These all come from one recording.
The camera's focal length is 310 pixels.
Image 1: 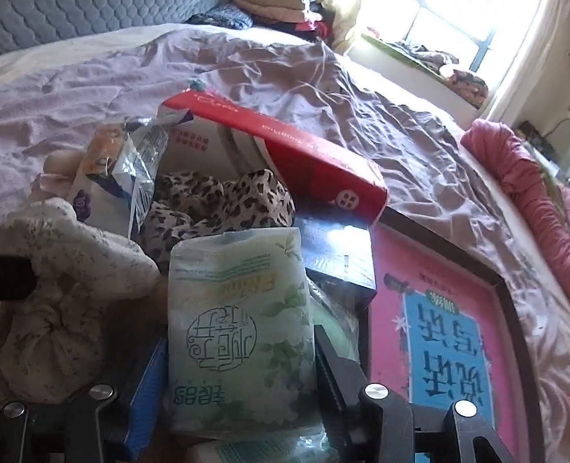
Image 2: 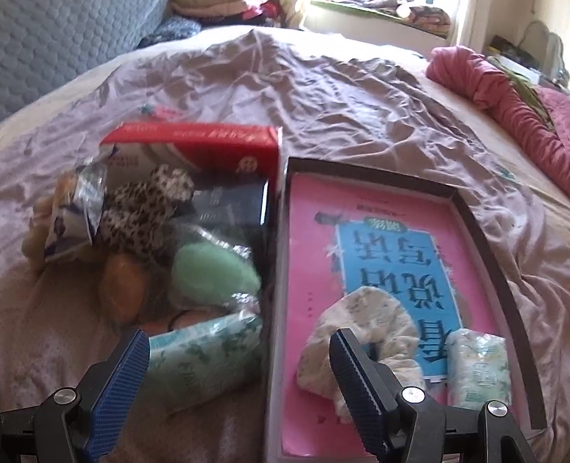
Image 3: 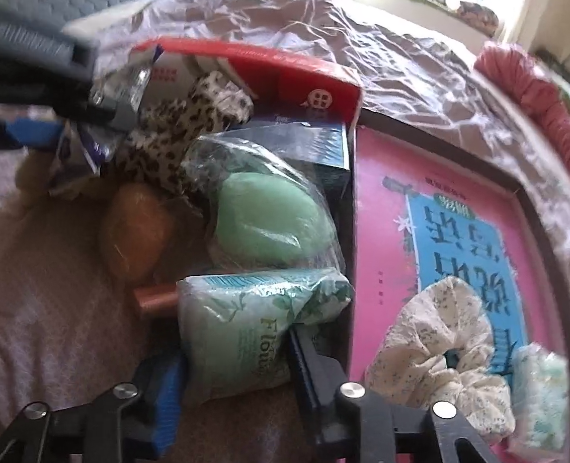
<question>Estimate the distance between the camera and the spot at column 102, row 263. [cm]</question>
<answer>14.6</answer>
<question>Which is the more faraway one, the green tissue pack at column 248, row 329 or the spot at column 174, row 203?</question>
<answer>spot at column 174, row 203</answer>
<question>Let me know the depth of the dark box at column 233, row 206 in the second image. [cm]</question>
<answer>23.0</answer>
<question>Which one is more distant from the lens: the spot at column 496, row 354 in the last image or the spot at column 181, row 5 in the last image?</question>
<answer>spot at column 181, row 5 in the last image</answer>
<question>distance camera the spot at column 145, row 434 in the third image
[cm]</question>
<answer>5.8</answer>
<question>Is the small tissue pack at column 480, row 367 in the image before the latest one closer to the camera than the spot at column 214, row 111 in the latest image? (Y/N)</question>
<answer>N</answer>
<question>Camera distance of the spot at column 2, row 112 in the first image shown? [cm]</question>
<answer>21.7</answer>
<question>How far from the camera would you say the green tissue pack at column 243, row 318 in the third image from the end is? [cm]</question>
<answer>10.2</answer>
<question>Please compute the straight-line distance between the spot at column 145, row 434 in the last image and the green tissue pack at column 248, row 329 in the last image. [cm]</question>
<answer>5.0</answer>
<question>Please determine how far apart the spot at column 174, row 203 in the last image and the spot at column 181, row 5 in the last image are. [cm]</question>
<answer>60.7</answer>
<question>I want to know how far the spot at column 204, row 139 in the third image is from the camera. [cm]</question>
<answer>13.5</answer>
